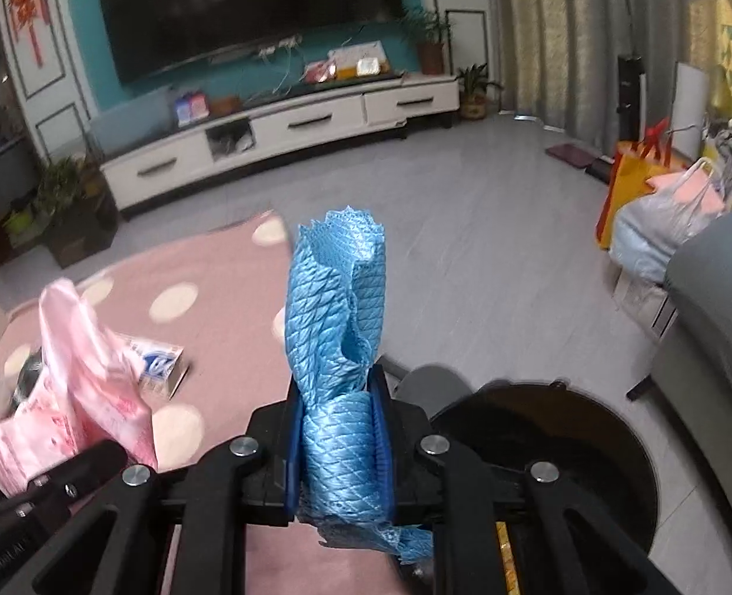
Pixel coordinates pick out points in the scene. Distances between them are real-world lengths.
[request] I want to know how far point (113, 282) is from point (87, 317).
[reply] 0.434 meters
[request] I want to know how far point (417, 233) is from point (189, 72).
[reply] 1.507 meters
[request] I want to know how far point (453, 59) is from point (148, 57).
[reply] 1.828 meters
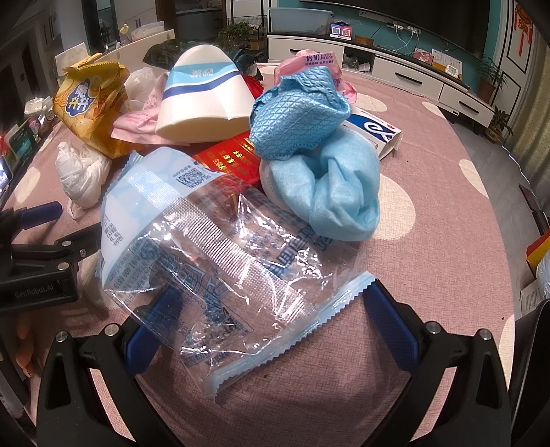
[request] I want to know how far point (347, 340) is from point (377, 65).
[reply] 1.771 meters
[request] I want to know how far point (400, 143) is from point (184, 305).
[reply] 0.239 meters
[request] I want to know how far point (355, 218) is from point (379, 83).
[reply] 0.399 meters
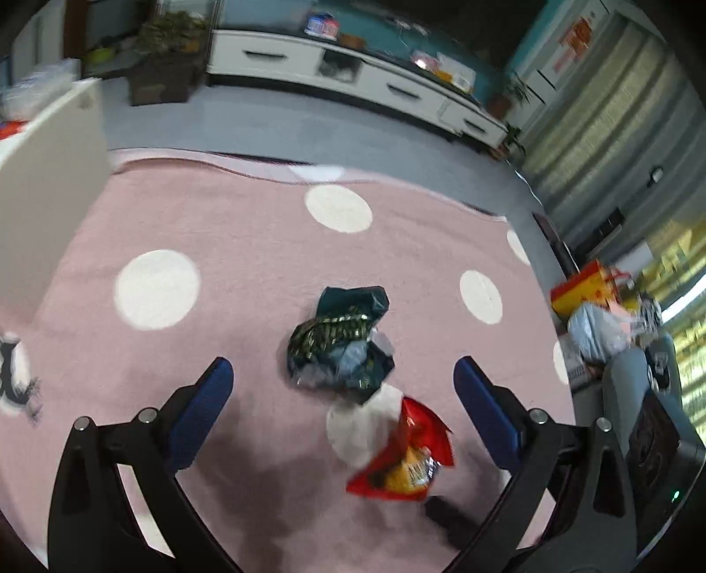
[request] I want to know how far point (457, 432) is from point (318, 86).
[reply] 1.609 meters
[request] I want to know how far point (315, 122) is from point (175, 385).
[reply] 1.308 meters
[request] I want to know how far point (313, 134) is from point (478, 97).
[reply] 1.424 meters
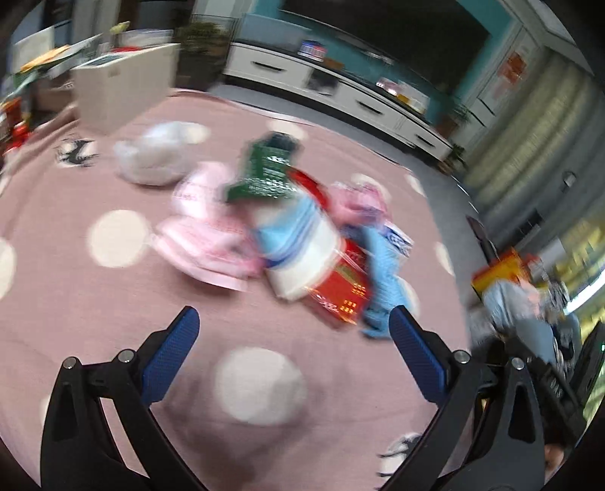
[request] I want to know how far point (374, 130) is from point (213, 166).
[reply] 1.847 meters
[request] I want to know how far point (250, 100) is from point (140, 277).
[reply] 1.544 meters
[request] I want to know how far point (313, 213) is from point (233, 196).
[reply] 0.072 meters
